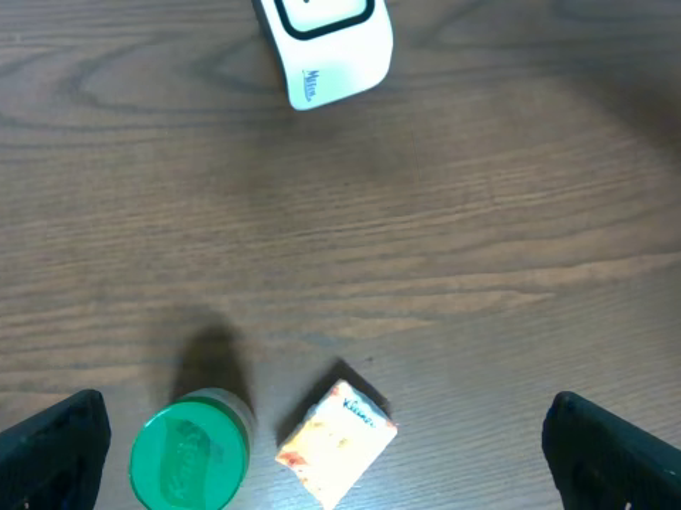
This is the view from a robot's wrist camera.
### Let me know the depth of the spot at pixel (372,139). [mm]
392 mm

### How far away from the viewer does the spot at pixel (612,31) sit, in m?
0.439 m

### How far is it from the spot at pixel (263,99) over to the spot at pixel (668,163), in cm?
36.3 cm

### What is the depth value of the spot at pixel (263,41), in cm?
39.8 cm

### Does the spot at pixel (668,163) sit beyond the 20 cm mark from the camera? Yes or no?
yes

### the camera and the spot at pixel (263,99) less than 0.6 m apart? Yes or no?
yes

